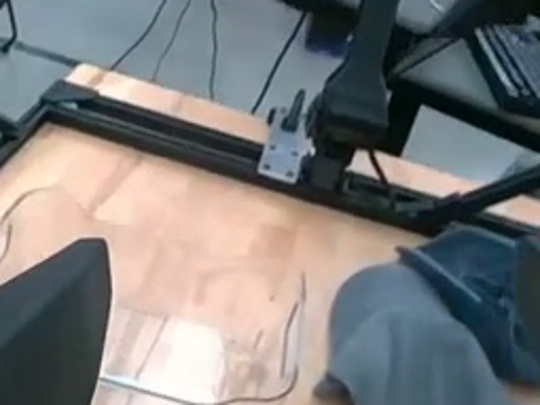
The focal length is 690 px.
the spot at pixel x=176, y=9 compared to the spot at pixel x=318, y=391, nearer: the spot at pixel x=318, y=391
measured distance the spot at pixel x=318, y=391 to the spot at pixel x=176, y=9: 334.5 centimetres
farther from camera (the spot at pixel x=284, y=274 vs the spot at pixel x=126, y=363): the spot at pixel x=284, y=274
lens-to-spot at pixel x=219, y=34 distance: 352.9 centimetres
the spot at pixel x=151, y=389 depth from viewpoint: 59.0 centimetres
